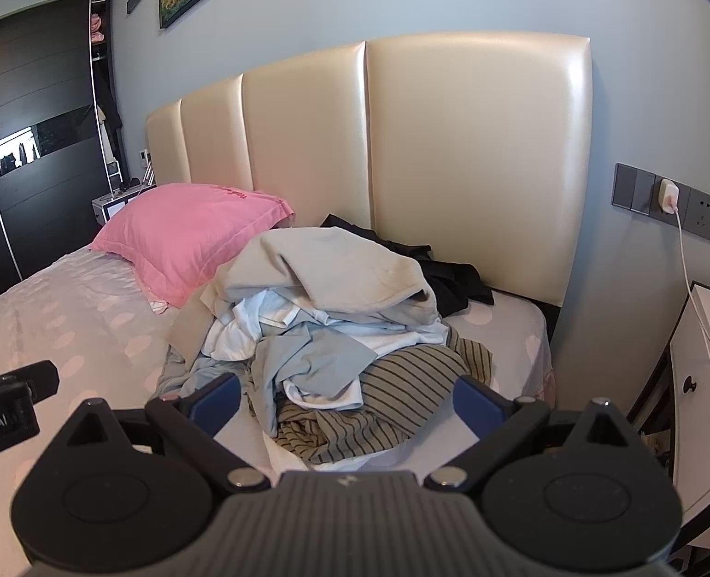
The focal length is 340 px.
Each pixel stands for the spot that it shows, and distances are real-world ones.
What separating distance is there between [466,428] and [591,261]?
0.464 metres

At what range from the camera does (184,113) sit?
3.864 ft

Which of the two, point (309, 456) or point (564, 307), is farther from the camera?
point (564, 307)

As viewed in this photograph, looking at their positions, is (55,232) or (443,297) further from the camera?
(55,232)

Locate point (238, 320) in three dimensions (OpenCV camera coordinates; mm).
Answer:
(-163, 45, 463)

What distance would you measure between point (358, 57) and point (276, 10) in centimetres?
45.6

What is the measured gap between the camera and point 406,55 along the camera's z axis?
1.932 ft

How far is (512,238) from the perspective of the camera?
641 mm

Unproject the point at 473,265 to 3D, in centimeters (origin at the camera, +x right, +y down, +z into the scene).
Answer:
(25.9, -5.1, 72.3)

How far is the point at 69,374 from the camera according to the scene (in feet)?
1.778

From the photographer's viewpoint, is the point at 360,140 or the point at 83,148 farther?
the point at 83,148

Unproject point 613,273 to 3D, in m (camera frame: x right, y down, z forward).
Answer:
(0.549, -0.032, 0.583)

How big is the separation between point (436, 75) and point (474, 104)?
0.100 m

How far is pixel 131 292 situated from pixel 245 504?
1.021 meters

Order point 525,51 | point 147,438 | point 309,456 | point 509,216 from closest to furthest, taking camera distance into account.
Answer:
point 147,438, point 309,456, point 525,51, point 509,216

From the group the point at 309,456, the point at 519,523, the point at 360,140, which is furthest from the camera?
the point at 360,140

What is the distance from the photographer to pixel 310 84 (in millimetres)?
765

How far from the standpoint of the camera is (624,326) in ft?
1.966

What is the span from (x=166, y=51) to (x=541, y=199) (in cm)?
179.6

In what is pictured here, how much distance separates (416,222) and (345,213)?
20.9 centimetres

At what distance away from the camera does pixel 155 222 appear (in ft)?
2.972

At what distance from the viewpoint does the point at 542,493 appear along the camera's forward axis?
47 mm

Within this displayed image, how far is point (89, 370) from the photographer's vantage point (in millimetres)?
556
